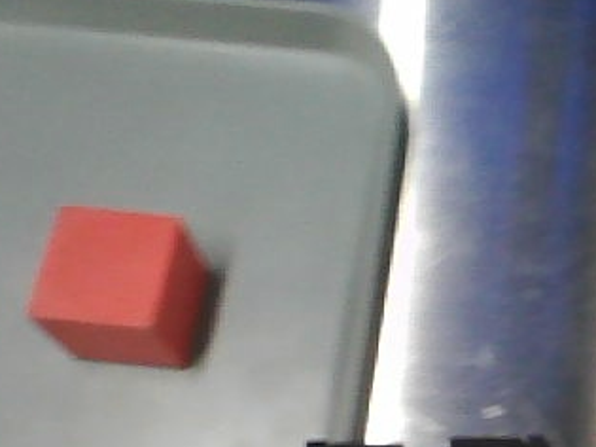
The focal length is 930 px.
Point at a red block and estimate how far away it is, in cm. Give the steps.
Location: (120, 286)
Edge pixels: (38, 276), (205, 297)
Size in the image = √((205 − 38)² + (297 − 276)²) = 168 px
Real size ≈ 5.0 cm
Depth = focal length × real size / size in the image = 930 × 5.0 / 168 = 27.7 cm
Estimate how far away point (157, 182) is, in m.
0.312
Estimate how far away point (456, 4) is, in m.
0.353
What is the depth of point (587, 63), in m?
0.337
